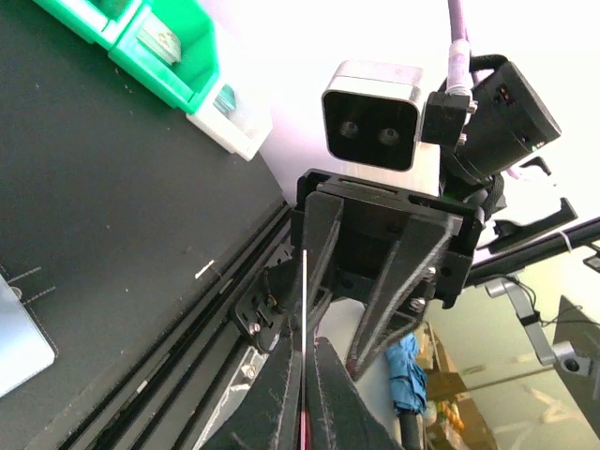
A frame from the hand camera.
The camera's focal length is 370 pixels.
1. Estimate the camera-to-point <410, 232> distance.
Approximately 169 mm.
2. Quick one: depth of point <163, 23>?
Approximately 538 mm.
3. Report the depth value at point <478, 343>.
Approximately 3079 mm.
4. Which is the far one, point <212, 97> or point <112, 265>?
Point <212, 97>.
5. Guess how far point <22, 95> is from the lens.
Approximately 307 mm.
